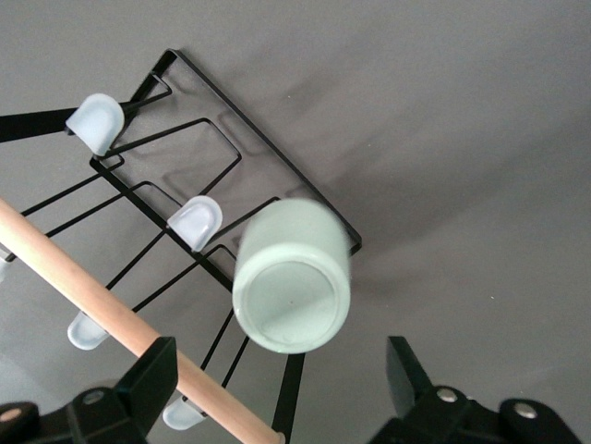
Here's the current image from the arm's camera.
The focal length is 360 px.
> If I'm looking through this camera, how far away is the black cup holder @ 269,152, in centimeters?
30.5 centimeters
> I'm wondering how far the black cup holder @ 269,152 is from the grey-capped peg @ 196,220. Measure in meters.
0.139 meters
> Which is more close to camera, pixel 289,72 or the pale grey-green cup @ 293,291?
the pale grey-green cup @ 293,291
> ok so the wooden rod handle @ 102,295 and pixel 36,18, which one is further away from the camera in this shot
pixel 36,18
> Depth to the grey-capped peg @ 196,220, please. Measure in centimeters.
18.2 centimeters
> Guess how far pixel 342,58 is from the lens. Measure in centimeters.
27.3 centimeters
